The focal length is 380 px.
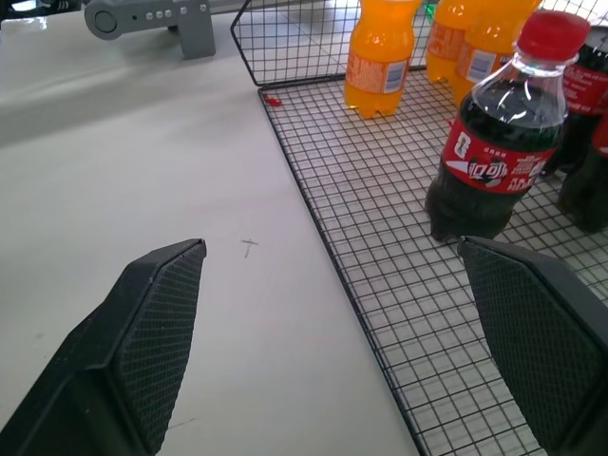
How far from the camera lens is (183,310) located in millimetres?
84

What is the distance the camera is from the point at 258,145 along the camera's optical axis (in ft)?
1.192

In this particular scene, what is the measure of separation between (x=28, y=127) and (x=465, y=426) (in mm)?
450

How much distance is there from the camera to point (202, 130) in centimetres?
37.8

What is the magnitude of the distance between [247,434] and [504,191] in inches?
8.41

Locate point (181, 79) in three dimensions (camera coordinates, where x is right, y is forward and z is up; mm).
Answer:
(-138, 445, 172)

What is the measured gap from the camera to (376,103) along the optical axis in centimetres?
38.6

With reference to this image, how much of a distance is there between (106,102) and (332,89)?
251 mm

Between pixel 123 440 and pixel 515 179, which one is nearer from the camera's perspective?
pixel 123 440

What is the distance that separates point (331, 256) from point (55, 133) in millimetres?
301

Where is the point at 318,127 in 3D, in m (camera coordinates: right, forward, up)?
(0.020, 0.389, 0.100)

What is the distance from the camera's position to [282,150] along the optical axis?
359mm

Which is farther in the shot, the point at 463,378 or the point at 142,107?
the point at 142,107

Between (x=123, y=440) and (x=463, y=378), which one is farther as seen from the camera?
(x=463, y=378)

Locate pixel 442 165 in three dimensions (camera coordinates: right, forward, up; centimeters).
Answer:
(10.0, 26.4, 4.1)

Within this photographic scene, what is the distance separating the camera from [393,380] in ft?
0.713

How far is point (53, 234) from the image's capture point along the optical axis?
28.4 cm

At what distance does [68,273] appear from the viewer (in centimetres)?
26.1

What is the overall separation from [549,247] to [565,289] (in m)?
0.268

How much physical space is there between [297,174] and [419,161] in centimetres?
11.7

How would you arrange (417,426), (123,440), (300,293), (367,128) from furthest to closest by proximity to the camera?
(367,128)
(300,293)
(417,426)
(123,440)

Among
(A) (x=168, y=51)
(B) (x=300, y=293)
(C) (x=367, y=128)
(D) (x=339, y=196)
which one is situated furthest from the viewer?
(A) (x=168, y=51)

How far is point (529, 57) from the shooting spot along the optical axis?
0.656 feet
